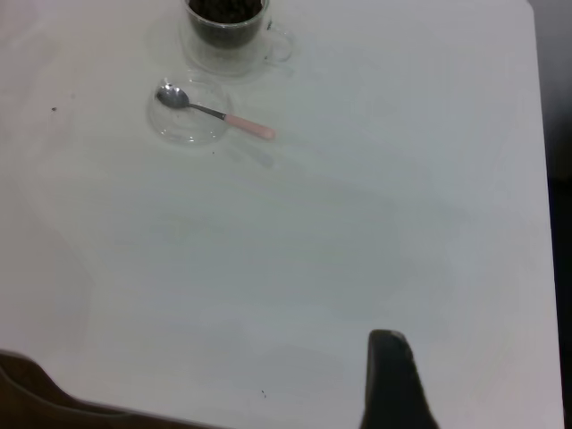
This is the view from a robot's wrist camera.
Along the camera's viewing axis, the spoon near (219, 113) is 57.1cm out.
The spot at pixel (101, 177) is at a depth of 52.3cm.
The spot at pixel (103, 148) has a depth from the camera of 53.8cm.
